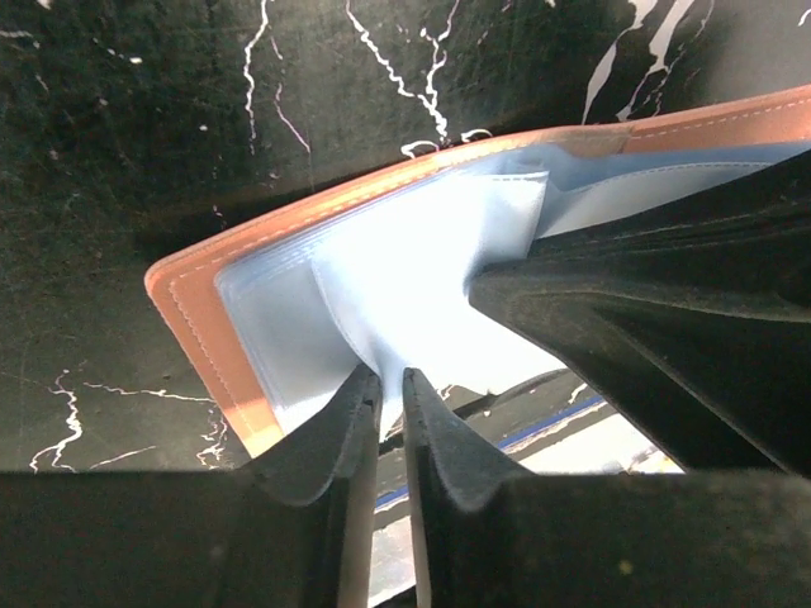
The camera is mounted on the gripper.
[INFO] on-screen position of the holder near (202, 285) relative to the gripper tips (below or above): Above
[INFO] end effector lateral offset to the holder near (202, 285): Left 34 millimetres
